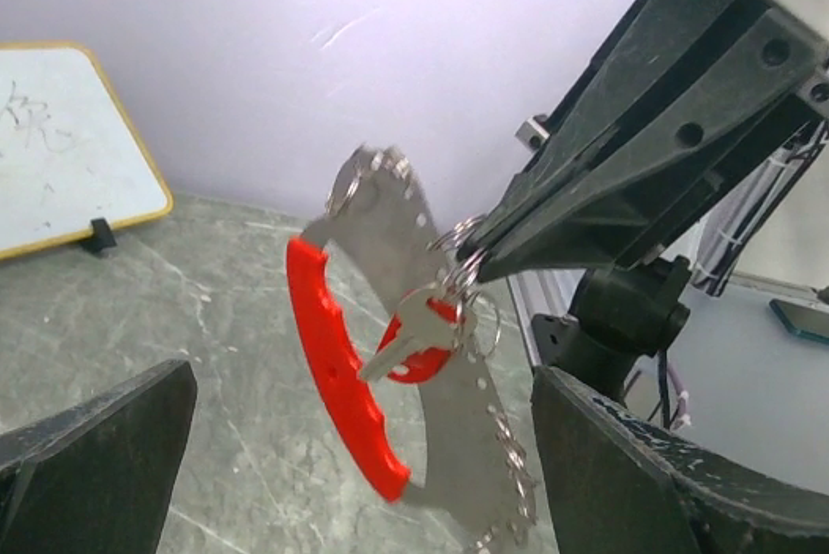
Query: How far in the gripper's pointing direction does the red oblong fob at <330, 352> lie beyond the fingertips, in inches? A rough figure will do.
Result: 2
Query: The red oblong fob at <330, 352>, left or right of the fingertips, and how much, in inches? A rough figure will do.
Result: left: 1
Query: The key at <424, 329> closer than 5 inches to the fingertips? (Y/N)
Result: Y
